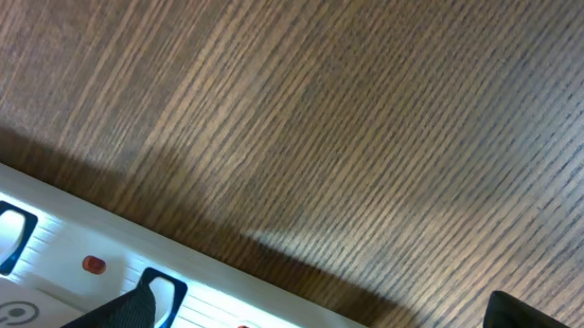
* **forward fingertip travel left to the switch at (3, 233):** 2.2 cm
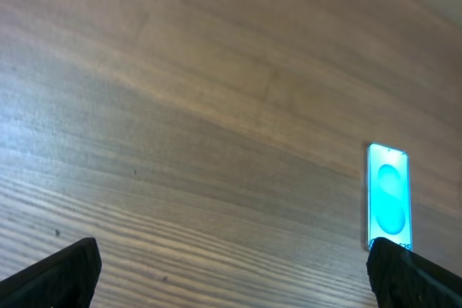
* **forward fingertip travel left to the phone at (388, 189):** 24.5 cm
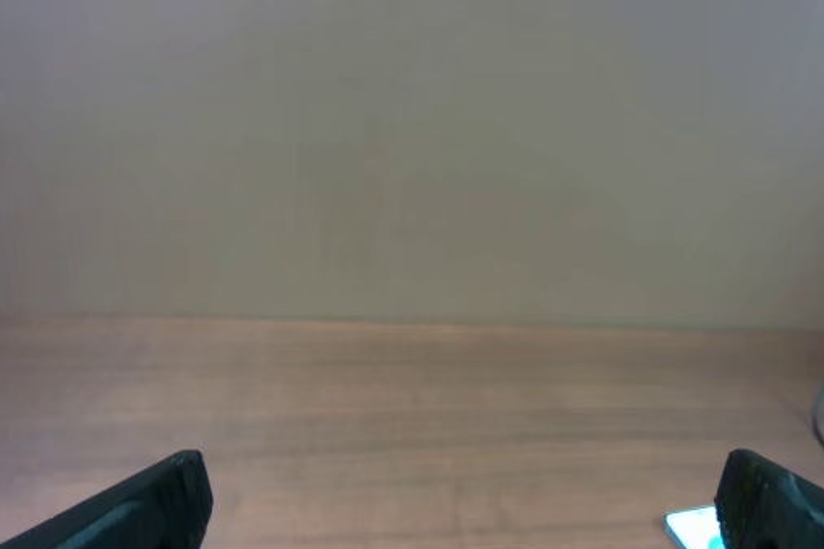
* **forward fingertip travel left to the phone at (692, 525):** 21.2 cm
